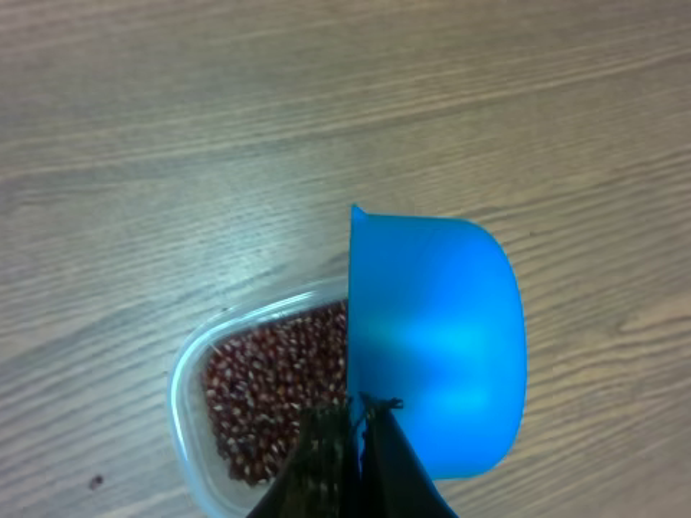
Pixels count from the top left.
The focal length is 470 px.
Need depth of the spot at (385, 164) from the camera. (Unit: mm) ~350 mm.
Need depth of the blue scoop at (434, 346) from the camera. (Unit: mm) ~103 mm.
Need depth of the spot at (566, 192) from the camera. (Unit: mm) ~374 mm.
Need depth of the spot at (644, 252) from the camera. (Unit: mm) ~379 mm.
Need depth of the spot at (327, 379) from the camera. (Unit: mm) ~297 mm.
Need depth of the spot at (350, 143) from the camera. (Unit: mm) ~348 mm.
